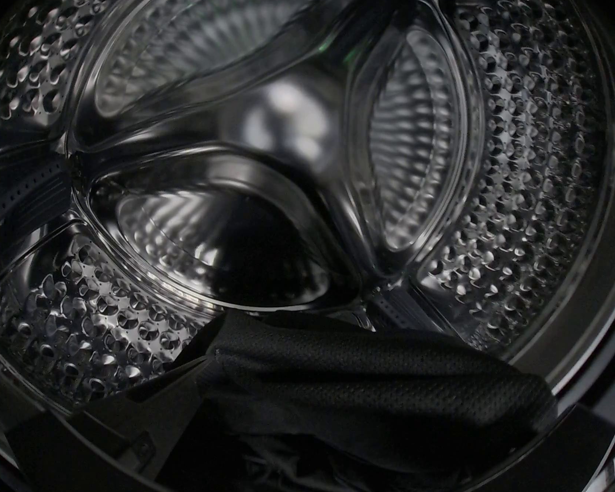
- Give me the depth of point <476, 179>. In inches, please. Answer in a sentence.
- From the lens, point <476, 179> is about 8.0 inches away.
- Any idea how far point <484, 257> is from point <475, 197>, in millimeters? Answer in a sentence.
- The real-world distance between point <484, 257> and point <475, 197> is approximately 85 millimeters.
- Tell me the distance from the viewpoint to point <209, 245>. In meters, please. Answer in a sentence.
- Relative to the camera, point <209, 245> sits at a depth of 0.208 meters.
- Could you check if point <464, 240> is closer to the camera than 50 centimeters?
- Yes
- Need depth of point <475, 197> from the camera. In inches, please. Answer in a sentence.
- Point <475, 197> lies at roughly 8.2 inches from the camera.
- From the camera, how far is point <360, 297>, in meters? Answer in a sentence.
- From the viewpoint of this photo, point <360, 297> is 0.271 meters away.
